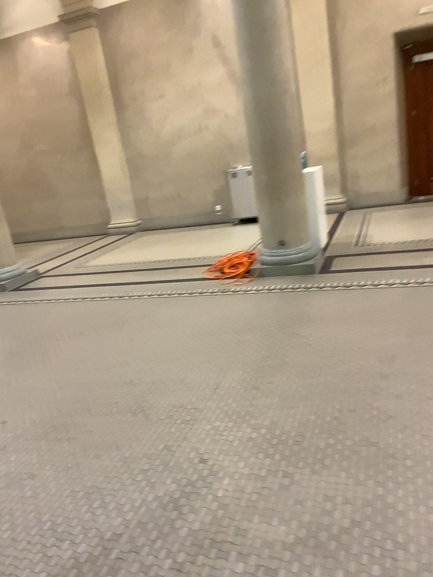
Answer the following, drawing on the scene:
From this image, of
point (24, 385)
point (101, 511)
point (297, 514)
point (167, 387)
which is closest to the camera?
point (297, 514)

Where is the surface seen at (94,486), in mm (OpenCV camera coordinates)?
(-576, 977, 2287)

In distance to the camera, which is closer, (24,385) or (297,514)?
(297,514)

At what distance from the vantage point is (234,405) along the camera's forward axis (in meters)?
2.82

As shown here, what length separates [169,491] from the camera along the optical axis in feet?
7.16

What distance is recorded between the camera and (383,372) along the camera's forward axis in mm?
2918

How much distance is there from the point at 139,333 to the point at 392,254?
8.64 ft

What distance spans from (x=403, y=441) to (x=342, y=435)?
0.92 feet

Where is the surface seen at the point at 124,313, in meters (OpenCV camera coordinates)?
(-0.92, 0.31, 4.82)

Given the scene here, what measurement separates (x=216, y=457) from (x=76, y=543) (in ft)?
2.40

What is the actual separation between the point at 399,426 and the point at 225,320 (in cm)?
204

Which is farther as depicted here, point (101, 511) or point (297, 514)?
point (101, 511)

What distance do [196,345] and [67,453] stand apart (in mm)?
1435

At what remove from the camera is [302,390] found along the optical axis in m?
2.87

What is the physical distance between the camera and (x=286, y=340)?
3594mm

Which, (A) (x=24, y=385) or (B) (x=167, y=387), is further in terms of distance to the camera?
(A) (x=24, y=385)

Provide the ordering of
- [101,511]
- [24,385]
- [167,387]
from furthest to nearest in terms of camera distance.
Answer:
1. [24,385]
2. [167,387]
3. [101,511]

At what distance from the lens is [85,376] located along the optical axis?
139 inches

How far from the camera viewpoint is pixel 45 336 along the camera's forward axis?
14.8 ft

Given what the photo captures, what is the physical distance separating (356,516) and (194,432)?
0.99 meters

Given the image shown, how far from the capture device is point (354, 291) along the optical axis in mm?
4383

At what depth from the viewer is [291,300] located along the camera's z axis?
442cm

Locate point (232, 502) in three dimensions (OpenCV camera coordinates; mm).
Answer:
(72, 943, 2051)
